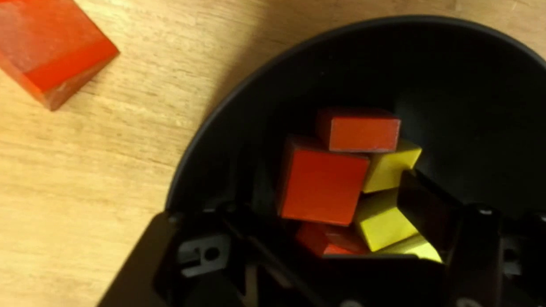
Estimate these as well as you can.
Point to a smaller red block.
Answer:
(364, 133)
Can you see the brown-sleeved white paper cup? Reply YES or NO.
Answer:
NO.
